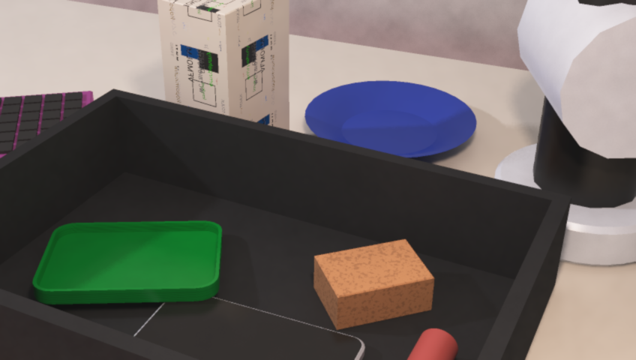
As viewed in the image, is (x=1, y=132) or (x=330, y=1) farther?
(x=330, y=1)

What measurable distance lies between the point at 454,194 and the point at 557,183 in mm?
97

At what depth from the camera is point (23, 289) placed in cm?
61.7

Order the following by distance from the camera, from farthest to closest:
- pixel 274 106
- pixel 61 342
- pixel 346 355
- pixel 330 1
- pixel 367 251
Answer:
pixel 330 1, pixel 274 106, pixel 367 251, pixel 346 355, pixel 61 342

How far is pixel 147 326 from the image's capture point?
57.2cm

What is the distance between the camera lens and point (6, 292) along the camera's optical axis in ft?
1.64

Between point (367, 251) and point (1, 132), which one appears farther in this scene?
point (1, 132)

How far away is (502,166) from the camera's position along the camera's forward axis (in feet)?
2.35

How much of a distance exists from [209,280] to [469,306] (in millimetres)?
181

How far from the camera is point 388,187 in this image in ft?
2.12

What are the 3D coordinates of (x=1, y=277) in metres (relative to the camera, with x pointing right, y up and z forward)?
(-0.226, -0.070, 0.628)

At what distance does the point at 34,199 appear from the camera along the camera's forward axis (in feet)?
2.16

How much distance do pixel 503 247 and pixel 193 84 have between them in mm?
273

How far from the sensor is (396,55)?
39.57 inches

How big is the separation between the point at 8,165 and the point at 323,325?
25.1 centimetres

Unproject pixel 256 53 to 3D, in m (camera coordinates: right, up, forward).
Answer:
(-0.050, 0.101, 0.704)

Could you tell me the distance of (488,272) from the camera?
64.1 cm
